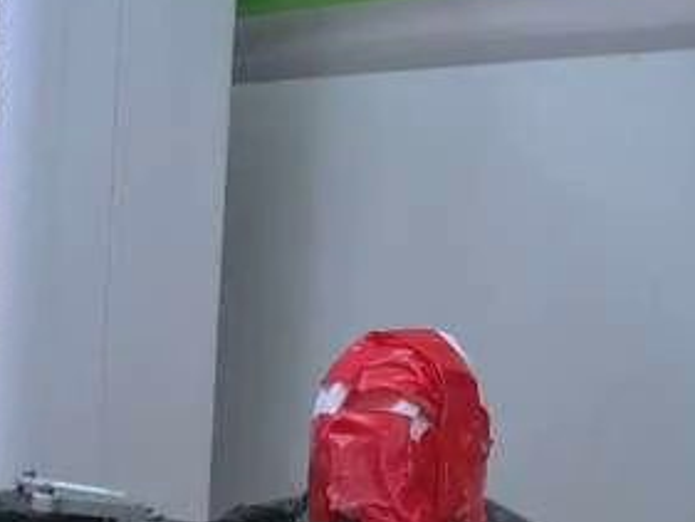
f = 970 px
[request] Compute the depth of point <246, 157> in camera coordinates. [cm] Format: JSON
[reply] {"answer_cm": 125.4}
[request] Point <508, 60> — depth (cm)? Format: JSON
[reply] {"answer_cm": 105.8}
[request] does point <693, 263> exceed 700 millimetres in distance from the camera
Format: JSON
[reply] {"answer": true}
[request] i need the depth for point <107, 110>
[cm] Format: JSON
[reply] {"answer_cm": 87.0}
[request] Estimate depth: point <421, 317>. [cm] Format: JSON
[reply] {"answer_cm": 109.5}
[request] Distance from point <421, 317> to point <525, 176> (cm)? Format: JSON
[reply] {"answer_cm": 19.5}
